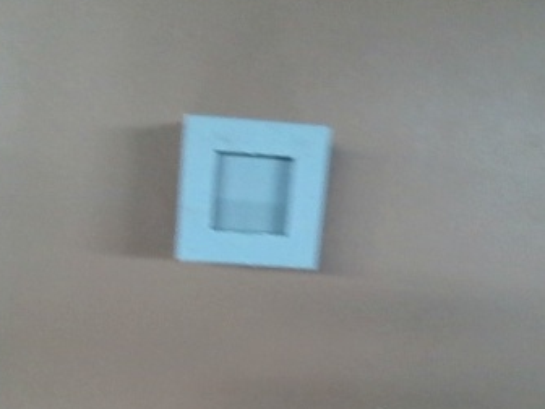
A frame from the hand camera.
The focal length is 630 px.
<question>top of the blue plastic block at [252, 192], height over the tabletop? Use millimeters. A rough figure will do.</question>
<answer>76 millimeters</answer>
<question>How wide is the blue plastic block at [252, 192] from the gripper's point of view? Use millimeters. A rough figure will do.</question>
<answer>93 millimeters</answer>
